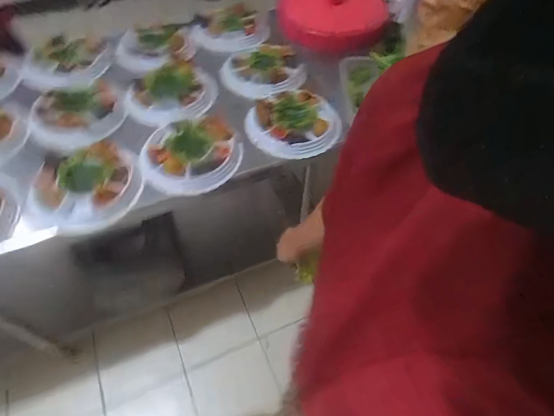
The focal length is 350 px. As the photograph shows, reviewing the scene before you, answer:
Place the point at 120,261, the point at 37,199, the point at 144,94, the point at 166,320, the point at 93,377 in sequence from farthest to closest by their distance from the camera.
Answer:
1. the point at 166,320
2. the point at 93,377
3. the point at 120,261
4. the point at 144,94
5. the point at 37,199

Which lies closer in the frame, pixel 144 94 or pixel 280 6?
pixel 144 94

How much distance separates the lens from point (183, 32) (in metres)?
1.06

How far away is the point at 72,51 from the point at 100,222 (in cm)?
68.9

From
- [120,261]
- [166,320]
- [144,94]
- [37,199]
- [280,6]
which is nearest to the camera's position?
[37,199]

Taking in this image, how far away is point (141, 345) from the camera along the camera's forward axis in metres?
1.38

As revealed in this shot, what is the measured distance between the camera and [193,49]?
1032 mm

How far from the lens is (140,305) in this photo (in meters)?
1.21

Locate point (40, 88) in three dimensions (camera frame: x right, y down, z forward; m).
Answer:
(-0.659, -0.334, 0.980)

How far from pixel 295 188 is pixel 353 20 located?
2.215ft

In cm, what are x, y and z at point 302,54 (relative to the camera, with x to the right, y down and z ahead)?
(7.5, -44.5, 102.1)

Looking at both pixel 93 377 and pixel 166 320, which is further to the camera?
pixel 166 320

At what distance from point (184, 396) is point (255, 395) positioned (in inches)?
10.26

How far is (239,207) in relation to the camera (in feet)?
3.59

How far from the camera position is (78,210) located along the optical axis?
2.340 ft

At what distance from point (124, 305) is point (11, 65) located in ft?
2.58

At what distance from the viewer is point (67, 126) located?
0.82m

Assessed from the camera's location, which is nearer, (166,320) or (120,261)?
(120,261)

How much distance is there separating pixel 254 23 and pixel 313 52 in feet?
0.81

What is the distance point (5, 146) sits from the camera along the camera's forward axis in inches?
31.78

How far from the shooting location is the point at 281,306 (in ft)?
4.70

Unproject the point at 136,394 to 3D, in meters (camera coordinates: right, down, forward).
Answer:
(-0.504, 0.669, 1.263)

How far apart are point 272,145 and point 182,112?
259 millimetres
